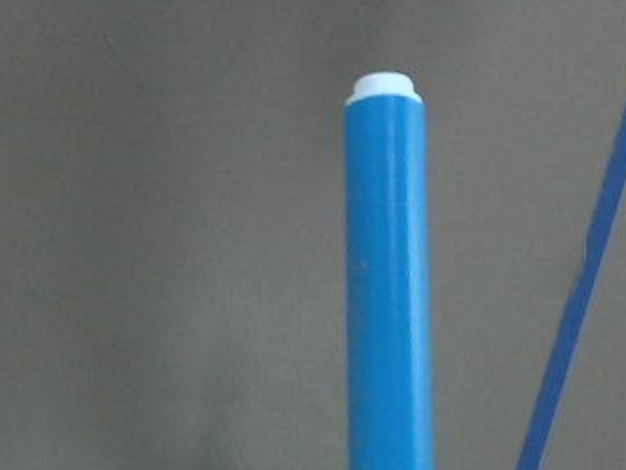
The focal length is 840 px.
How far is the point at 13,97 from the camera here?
334 mm

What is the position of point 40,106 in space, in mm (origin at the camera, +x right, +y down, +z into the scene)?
(-109, -52, 336)

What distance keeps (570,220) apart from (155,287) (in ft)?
0.597

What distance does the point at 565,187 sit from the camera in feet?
1.193

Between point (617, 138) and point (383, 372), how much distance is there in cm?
24.8

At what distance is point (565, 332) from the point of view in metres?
0.375

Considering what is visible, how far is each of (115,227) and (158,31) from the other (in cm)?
8.2

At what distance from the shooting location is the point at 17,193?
13.42 inches

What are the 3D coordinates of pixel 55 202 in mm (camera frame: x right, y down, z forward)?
(-105, -13, 343)

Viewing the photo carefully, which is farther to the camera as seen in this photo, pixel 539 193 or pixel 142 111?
pixel 539 193

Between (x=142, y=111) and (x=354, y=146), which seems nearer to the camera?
(x=354, y=146)

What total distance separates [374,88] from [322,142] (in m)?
0.191

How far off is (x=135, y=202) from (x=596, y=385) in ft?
0.723

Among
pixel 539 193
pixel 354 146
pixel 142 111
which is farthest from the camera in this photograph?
pixel 539 193

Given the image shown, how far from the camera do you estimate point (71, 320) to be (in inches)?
13.87

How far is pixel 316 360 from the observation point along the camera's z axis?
366mm

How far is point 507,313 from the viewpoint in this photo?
0.371 metres

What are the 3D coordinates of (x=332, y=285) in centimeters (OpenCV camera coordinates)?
(0.9, 2.2, 36.1)

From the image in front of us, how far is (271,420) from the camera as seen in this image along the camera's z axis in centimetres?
36.9

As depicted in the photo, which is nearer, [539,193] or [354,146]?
[354,146]

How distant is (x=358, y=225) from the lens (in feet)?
0.526

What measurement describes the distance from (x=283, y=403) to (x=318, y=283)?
0.055 meters

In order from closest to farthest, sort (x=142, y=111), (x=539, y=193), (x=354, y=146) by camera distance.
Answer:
(x=354, y=146) < (x=142, y=111) < (x=539, y=193)
